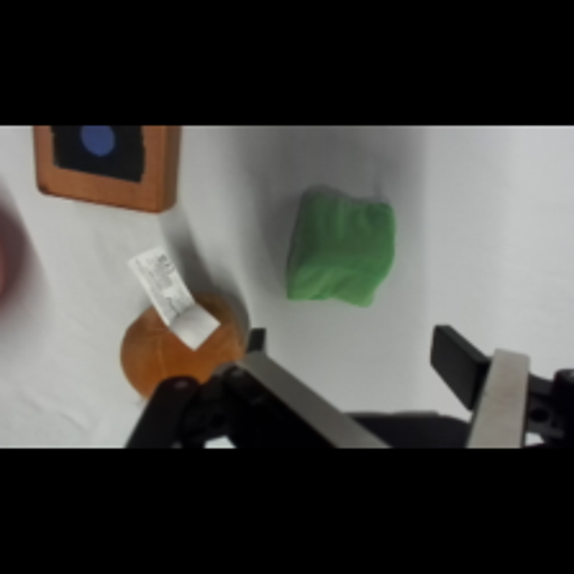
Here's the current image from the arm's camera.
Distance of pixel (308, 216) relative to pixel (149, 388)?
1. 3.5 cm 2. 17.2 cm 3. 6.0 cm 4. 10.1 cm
2.
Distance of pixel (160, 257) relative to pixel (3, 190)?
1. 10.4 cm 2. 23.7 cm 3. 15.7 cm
3.
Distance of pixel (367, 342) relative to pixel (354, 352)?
1.6 cm
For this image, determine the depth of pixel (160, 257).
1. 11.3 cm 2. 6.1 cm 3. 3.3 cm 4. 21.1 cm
4.
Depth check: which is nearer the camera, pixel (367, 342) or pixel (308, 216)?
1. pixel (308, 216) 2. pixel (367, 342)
1.
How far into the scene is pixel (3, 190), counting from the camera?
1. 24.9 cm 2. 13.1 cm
1.
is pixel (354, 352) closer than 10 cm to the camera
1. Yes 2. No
2.
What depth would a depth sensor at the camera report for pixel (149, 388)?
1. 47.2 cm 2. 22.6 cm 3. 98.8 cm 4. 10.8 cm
2.
